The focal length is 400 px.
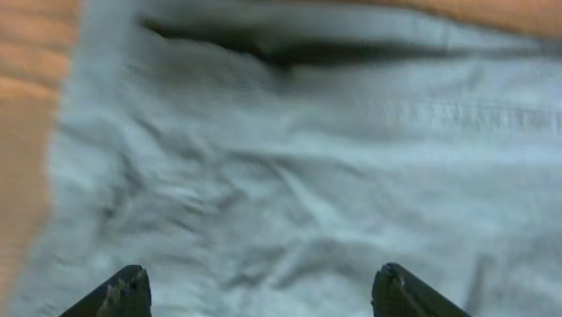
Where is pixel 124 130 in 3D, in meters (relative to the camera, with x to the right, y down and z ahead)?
(-0.079, -0.014, 0.198)

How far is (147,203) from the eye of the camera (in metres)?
0.20

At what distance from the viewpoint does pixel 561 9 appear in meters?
0.23

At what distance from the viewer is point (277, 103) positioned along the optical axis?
0.21 metres

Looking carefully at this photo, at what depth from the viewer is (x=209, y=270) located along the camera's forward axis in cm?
21.1

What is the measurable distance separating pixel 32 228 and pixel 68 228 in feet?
0.06

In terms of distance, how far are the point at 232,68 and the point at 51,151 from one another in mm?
99

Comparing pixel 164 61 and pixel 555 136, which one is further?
pixel 555 136

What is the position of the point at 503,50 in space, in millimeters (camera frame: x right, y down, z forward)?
(124, -61, 227)

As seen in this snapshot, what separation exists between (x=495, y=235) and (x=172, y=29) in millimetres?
212

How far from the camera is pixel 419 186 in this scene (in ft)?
0.74

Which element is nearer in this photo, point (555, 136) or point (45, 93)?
point (45, 93)

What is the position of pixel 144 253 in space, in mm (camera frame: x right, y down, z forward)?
(-70, 48, 205)

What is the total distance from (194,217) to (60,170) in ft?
0.23

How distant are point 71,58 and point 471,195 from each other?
225 mm

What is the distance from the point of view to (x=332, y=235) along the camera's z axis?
22.0cm

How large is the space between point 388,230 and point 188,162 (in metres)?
0.11

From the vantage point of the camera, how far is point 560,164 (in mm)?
239

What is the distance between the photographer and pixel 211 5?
0.20 m

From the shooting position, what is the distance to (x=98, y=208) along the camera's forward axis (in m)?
0.20

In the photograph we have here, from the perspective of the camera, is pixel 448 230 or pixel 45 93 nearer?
pixel 45 93
